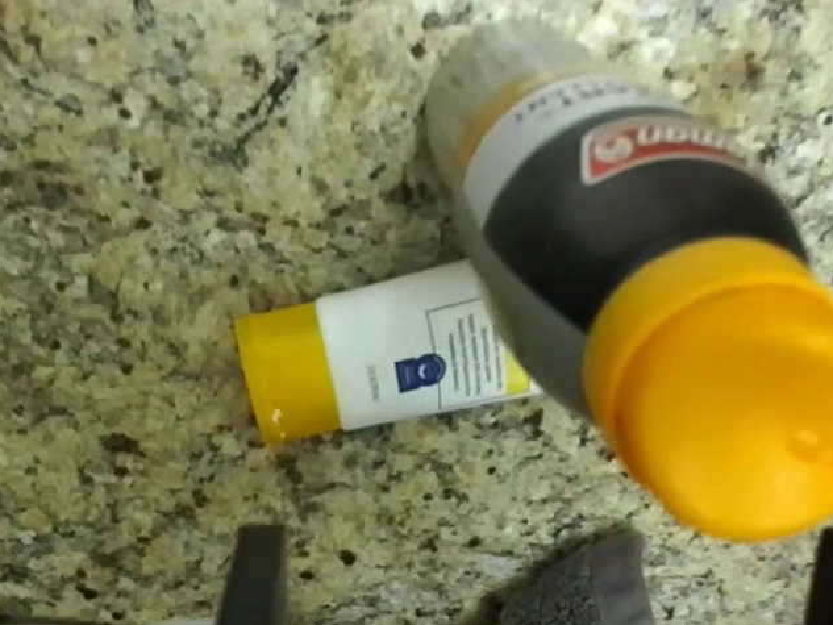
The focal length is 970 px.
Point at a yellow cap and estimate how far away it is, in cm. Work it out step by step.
Position in the image: (740, 392)
Endpoints: (653, 260), (824, 518)
Size in the image = sqrt((824 - 653)^2 + (518 - 260)^2) = 310 px
True size ≈ 3.7 cm
Distance = focal length * true size / size in the image = 970 * 3.7 / 310 = 11.6 cm
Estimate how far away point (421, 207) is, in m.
0.293
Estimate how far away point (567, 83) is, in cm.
17.7
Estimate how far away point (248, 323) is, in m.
0.289
